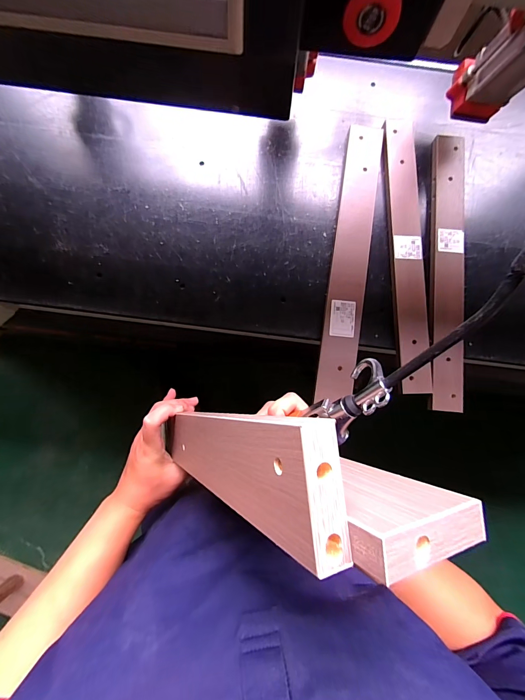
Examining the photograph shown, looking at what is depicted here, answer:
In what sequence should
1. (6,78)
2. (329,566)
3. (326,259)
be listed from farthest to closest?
(326,259) > (6,78) > (329,566)

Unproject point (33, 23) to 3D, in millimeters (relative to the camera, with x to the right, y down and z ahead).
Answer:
(-154, -220, 217)

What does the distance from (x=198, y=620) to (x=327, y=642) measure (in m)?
0.084

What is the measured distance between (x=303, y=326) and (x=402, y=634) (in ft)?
1.334

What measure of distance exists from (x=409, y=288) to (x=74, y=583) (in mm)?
604

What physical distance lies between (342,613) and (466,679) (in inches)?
3.16

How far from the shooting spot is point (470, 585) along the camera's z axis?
0.336m

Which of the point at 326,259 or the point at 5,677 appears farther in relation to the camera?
the point at 326,259

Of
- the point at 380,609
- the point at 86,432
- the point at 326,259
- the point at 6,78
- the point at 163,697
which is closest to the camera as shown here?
the point at 163,697

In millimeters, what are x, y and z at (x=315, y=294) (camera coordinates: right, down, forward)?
(92, -96, 557)

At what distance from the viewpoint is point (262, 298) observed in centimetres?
55.1

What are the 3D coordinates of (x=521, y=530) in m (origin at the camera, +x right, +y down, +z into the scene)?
(1.213, 0.847, 1.511)

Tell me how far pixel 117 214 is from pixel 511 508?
6.639ft

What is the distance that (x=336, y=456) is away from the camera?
0.138 metres

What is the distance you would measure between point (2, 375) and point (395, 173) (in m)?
1.623

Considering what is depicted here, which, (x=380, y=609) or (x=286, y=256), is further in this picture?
(x=286, y=256)

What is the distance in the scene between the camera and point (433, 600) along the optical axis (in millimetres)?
314

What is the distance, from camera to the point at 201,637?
0.202 meters

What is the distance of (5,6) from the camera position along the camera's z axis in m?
0.210

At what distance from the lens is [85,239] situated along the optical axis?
0.559 meters

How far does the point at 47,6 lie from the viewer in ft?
0.690

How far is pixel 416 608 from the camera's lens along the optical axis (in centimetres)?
31.2

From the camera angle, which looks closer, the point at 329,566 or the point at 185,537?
the point at 329,566
